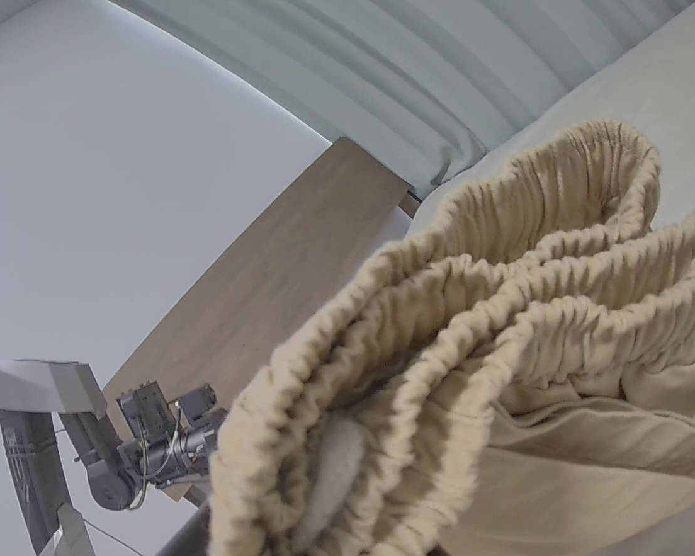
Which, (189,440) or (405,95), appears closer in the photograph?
(189,440)

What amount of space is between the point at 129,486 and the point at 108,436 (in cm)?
6.5

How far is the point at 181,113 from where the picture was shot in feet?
3.94

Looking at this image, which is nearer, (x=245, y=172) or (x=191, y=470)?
(x=191, y=470)

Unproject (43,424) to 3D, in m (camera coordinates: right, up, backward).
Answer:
(-0.363, -0.177, -0.267)

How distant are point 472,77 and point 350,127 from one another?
529 millimetres

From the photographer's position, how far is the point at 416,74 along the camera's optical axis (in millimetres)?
1052

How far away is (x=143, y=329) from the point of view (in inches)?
35.76

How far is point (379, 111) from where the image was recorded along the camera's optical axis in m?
1.22

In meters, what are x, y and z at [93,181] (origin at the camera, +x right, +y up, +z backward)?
(-0.935, 0.377, -0.975)

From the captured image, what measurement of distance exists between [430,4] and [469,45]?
0.17m

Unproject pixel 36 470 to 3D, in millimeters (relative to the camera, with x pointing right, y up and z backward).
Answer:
(-358, -228, -239)

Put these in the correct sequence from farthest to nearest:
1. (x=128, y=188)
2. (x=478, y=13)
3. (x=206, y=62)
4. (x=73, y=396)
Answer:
(x=206, y=62) → (x=128, y=188) → (x=478, y=13) → (x=73, y=396)

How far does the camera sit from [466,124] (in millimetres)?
1118

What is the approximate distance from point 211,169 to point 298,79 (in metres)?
0.53

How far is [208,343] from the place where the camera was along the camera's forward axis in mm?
935

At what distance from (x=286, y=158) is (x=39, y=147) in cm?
104.6

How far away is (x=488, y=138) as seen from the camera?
1.11 metres

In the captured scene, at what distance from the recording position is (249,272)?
1058 millimetres

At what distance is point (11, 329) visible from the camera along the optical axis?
0.71m

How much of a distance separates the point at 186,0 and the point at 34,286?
1378mm

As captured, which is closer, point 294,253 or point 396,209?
point 294,253

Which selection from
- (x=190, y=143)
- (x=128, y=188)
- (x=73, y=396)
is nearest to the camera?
(x=73, y=396)
